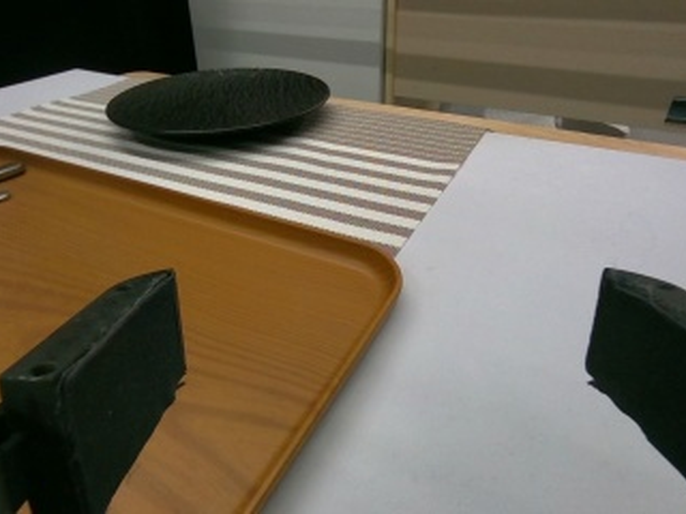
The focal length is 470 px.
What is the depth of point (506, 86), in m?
1.366
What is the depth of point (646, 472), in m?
0.155
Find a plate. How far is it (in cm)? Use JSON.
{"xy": [211, 101], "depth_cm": 47.7}
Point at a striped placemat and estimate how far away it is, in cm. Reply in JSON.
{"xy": [350, 176], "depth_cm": 34.4}
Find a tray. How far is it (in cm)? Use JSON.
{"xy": [290, 290], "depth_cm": 23.3}
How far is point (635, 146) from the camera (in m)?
0.424
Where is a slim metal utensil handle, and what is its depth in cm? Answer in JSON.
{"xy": [16, 168], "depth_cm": 34.7}
